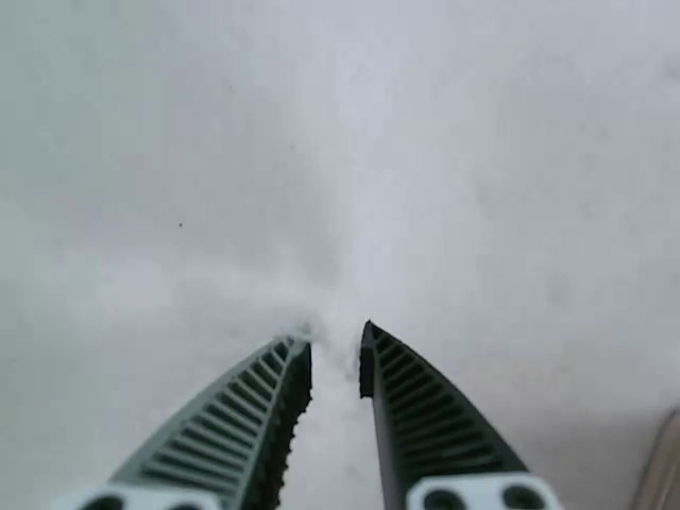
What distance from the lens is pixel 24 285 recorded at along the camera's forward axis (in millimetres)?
159

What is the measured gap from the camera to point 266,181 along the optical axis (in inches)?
5.93

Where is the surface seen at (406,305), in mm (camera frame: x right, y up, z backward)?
(26, -19, -164)

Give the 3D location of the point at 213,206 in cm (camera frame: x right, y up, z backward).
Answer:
(-3.7, 1.3, -15.3)

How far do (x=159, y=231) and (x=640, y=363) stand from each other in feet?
0.565

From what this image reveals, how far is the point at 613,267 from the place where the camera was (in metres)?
0.162

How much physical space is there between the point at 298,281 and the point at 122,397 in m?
0.076

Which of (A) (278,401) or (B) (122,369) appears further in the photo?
(B) (122,369)

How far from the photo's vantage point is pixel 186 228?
0.506ft

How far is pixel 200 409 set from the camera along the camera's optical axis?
0.097 meters

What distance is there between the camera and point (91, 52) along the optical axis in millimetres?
139

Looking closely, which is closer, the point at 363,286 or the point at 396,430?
the point at 396,430

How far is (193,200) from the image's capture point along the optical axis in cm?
15.2

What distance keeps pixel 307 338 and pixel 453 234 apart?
2.37 inches

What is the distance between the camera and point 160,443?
0.088 m

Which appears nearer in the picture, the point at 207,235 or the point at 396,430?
the point at 396,430

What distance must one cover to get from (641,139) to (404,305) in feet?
0.295

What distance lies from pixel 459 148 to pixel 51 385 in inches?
6.27

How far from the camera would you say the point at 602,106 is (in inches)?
5.80

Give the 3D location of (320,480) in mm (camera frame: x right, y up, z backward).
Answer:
(-3, -87, -183)

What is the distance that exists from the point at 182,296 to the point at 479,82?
0.379 ft
